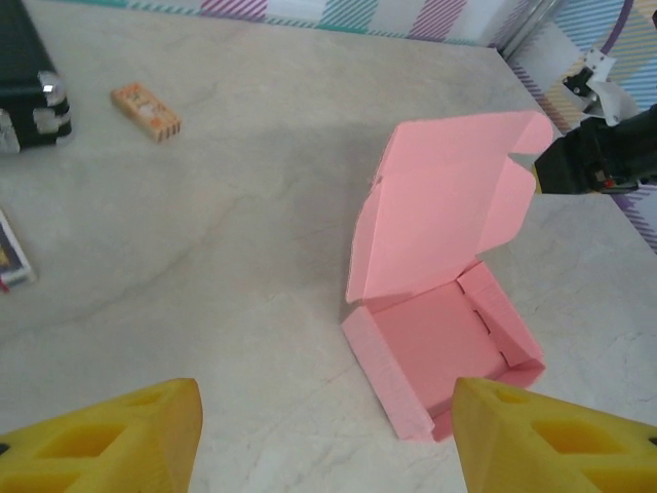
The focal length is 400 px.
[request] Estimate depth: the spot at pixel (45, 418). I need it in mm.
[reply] 239 mm
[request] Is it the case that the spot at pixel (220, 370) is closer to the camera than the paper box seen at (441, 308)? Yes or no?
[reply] yes
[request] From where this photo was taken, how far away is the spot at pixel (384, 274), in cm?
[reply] 32 cm
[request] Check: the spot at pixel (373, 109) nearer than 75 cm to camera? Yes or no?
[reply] yes
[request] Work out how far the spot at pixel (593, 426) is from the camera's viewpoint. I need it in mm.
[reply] 68 mm
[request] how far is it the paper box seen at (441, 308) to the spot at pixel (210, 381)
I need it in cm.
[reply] 22 cm
